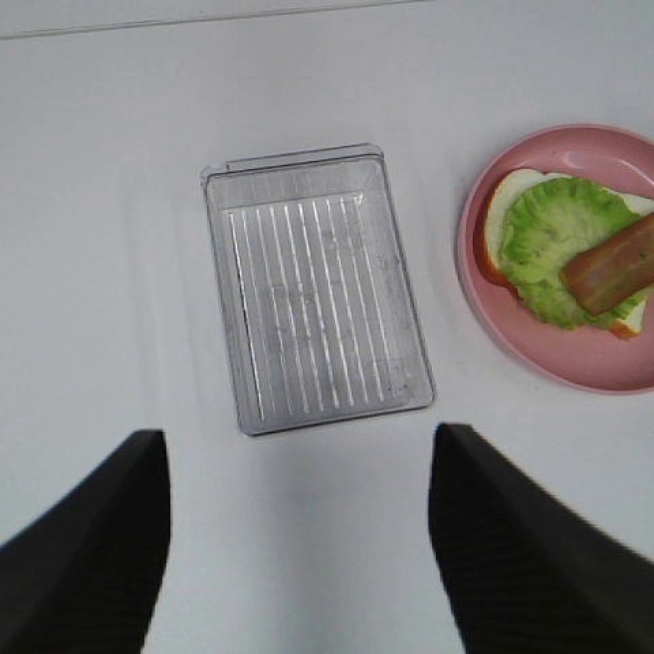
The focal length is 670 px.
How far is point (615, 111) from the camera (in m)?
0.561
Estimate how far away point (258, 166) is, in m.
0.476
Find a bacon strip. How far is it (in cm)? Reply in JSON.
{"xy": [628, 262], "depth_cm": 48.8}
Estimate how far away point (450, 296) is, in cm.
51.2
